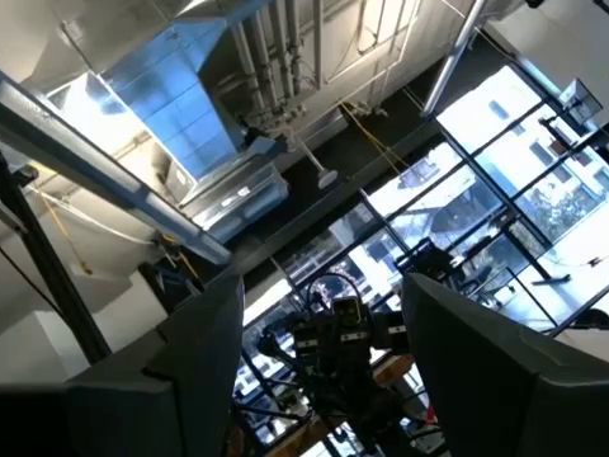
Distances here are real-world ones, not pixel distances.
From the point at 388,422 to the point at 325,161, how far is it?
439.8cm

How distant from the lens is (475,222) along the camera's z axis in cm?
435.6

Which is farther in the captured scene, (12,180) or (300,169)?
(300,169)

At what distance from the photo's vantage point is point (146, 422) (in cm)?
5.1

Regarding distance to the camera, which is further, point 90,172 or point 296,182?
point 296,182

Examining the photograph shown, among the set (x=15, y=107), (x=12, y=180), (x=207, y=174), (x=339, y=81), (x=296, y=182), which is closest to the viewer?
(x=12, y=180)

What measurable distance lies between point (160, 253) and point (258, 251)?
1.249m

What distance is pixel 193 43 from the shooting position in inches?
85.93

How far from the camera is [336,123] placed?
4.887 metres

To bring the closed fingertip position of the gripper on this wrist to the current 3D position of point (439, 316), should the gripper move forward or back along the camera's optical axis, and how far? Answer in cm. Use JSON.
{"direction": "back", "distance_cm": 2.4}

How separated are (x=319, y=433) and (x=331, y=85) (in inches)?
130.59

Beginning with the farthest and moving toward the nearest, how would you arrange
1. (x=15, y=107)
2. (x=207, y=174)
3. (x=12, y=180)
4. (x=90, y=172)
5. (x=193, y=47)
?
(x=207, y=174) > (x=193, y=47) > (x=90, y=172) > (x=15, y=107) > (x=12, y=180)

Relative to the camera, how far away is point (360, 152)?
15.878 feet

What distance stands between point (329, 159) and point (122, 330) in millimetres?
3249

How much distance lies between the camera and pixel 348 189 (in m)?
4.784

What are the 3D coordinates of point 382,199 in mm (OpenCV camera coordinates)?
(866, -319, 4658)

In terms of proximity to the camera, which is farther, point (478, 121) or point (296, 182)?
point (296, 182)

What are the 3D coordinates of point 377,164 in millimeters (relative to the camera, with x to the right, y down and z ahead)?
(827, -730, 4752)

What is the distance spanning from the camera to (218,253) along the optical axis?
4.610 m

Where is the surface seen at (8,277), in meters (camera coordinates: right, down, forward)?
(-2.642, 0.435, 3.606)

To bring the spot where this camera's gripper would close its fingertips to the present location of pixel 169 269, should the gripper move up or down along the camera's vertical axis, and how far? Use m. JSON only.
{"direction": "down", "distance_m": 0.232}

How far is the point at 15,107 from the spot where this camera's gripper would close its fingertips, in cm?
167.4

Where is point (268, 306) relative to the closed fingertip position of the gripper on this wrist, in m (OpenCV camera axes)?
(-0.426, 0.879, 4.684)

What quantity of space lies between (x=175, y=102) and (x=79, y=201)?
1697 mm

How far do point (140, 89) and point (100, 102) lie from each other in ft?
0.702

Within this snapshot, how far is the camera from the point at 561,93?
3.971 meters

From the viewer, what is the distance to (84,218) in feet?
12.156
